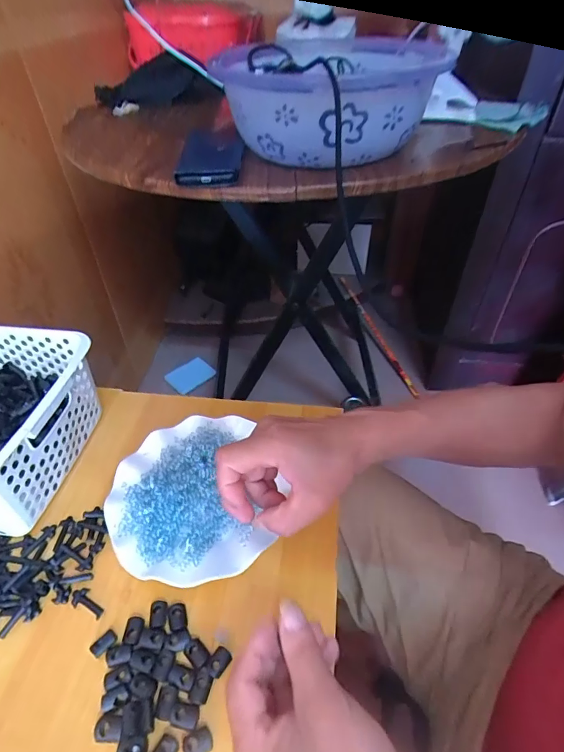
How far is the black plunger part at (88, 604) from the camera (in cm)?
36.4
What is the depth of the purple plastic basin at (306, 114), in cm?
52.0
